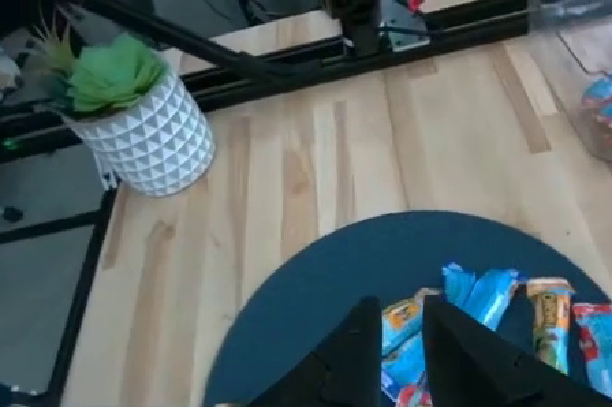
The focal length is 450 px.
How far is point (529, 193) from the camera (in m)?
0.455
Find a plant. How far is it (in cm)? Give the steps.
Position in the image: (99, 81)
Opposite edges: (41, 68), (155, 83)
Apparent size = √((155 - 41)² + (83 - 68)²) = 115 px
True size ≈ 11.7 cm
Depth = focal length · true size / apparent size = 450 · 11.7 / 115 = 45.8 cm
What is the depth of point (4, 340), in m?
1.557
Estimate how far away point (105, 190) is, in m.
0.594
